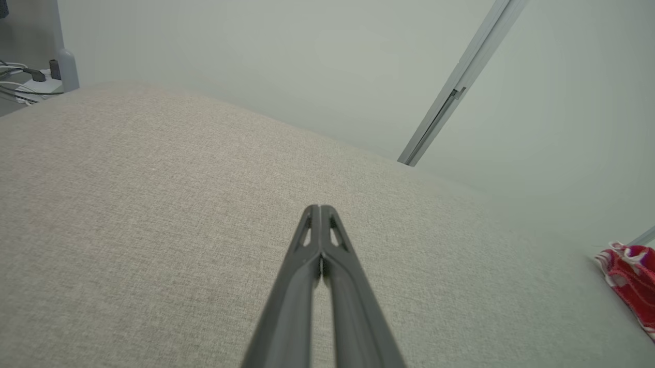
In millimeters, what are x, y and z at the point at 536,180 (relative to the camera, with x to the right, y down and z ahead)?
(703, -13, 832)

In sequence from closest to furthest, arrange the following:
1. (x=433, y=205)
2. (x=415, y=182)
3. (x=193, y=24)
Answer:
1. (x=433, y=205)
2. (x=415, y=182)
3. (x=193, y=24)

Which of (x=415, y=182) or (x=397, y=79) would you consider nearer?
(x=415, y=182)

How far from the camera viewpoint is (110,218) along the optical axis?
0.19 m

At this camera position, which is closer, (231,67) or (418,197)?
(418,197)

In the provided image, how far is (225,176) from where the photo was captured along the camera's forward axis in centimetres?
26.6

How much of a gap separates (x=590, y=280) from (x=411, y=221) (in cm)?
33.3

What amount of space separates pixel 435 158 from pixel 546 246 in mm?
439

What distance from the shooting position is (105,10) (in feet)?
1.91

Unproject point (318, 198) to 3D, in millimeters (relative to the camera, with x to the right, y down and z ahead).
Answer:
(-9, 16, 288)

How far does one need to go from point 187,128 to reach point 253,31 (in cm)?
41.8

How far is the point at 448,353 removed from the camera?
0.20m

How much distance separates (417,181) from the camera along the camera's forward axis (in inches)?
16.65

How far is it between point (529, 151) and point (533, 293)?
666 millimetres

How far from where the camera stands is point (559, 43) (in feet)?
2.01

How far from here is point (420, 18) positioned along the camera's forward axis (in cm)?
59.5

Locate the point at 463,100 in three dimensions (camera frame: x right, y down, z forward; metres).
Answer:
(0.376, -0.233, 0.703)

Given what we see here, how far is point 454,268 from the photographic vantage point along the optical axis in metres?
0.27

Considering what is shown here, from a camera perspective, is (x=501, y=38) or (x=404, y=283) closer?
(x=404, y=283)

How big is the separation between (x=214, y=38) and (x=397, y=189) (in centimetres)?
58.1

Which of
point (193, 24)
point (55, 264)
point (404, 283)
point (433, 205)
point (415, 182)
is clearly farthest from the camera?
point (193, 24)

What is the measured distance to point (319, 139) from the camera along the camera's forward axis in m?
0.43

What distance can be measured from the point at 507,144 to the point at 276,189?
2.591 ft
